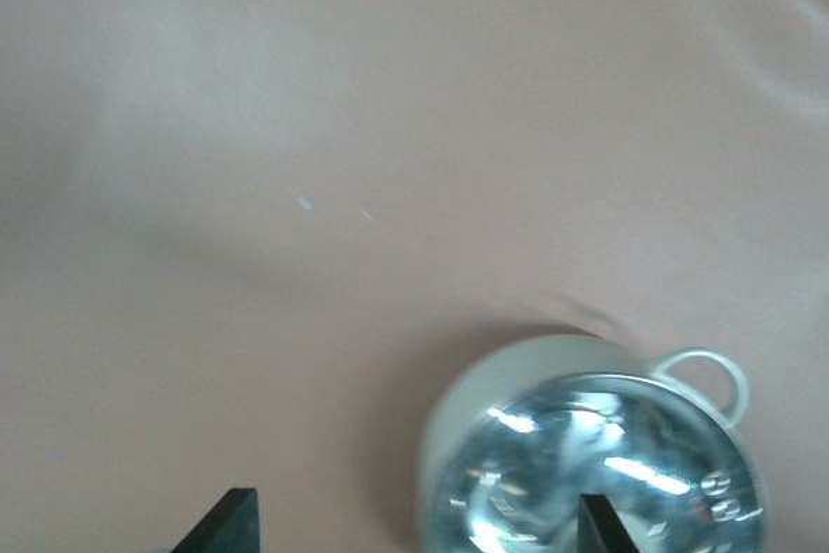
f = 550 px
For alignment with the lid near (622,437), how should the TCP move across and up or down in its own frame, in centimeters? Right: 14.2 centimeters, down: 5.5 centimeters
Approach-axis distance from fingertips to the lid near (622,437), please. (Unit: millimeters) Approximately 256 millimeters
